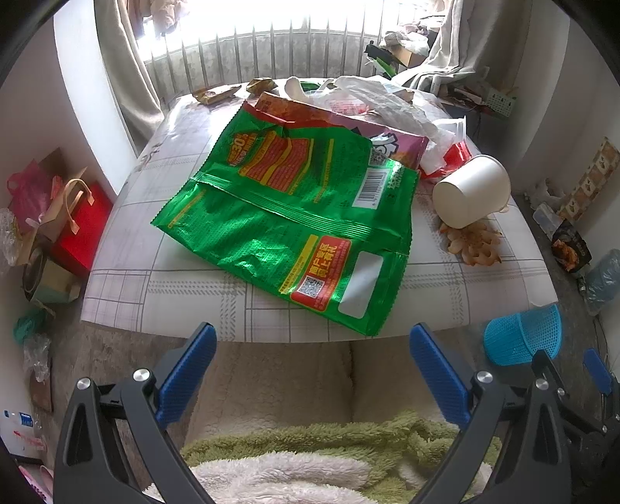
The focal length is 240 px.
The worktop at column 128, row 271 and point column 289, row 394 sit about 20.6 cm from each other.
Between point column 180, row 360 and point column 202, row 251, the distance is 13.8 cm.
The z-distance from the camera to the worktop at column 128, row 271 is 19.2 cm.
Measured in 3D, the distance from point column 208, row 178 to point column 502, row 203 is 31.8 cm.
